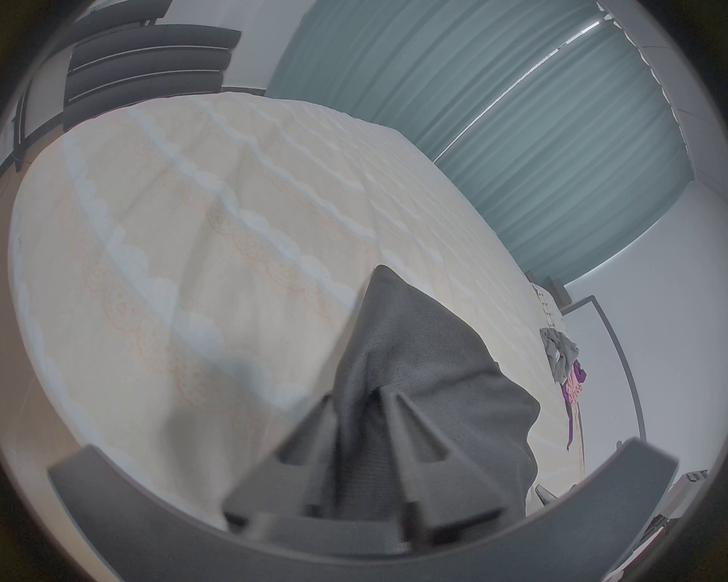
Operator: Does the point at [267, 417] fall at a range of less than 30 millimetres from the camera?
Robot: No.
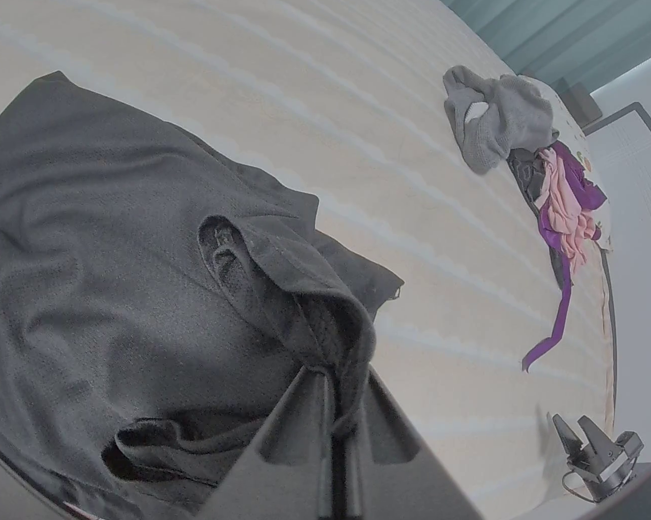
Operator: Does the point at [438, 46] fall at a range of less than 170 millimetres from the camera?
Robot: No.
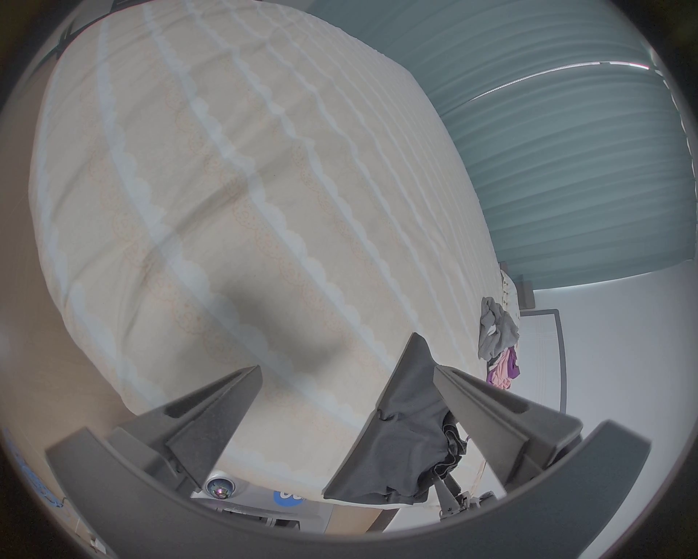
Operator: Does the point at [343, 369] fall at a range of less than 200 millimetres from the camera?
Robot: Yes.
